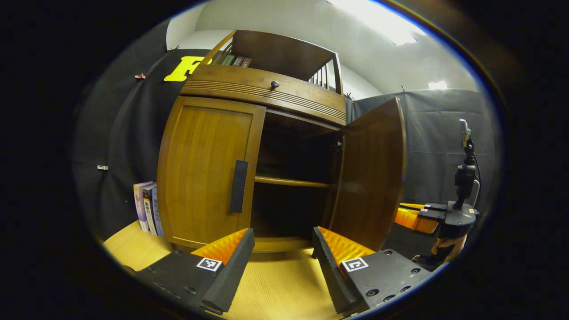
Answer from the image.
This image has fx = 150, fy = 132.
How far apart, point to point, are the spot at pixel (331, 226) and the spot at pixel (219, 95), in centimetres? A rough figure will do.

61

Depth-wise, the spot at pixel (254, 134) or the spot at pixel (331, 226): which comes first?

spot at pixel (254, 134)

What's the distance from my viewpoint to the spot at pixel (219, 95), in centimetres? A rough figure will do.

34

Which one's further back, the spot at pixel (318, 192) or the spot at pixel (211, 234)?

spot at pixel (318, 192)

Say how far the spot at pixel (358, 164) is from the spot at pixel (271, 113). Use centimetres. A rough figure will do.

32

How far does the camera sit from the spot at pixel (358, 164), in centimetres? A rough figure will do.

39

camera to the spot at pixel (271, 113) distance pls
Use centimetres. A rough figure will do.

41

